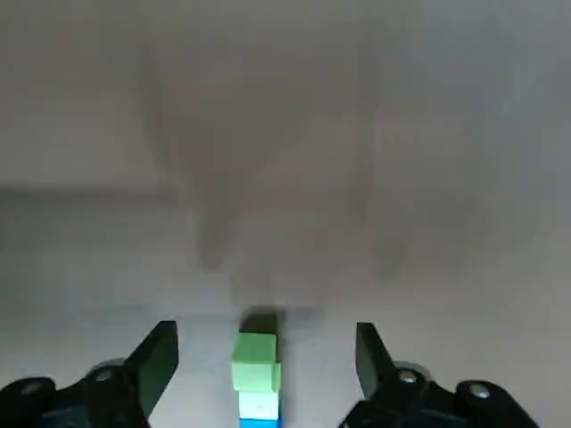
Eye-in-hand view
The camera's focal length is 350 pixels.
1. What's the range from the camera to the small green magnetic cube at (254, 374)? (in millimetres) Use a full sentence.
The small green magnetic cube at (254, 374) appears at a camera distance of 160 mm.
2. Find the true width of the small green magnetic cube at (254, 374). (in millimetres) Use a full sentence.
A grasp on the small green magnetic cube at (254, 374) requires a jaw opening of about 20 mm.
